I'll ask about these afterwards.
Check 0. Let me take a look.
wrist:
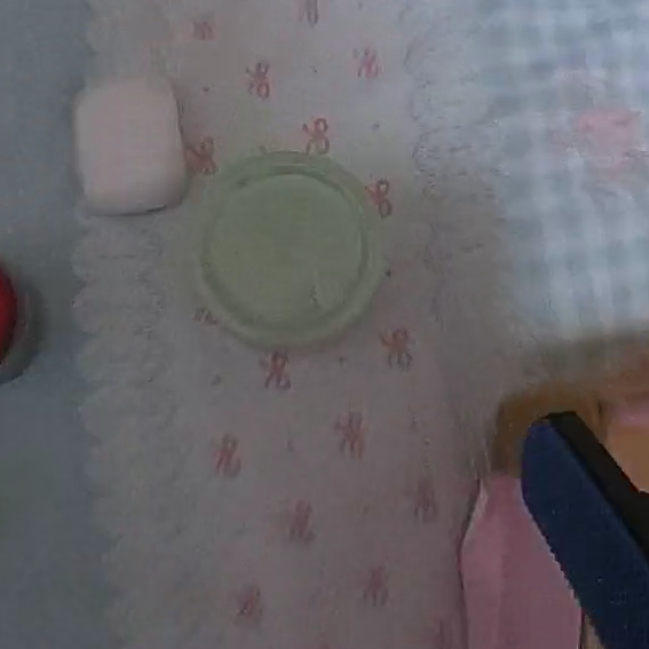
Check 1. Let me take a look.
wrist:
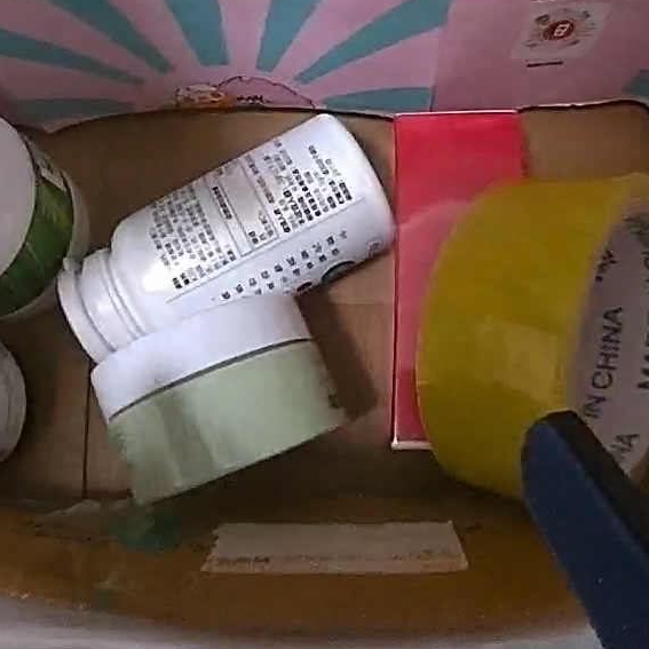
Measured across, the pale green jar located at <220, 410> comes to five centimetres.
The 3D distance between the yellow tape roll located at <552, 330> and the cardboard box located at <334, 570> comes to eight centimetres.
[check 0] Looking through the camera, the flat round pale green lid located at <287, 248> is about twenty-five centimetres away.
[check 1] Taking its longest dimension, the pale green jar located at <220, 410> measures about seven centimetres.
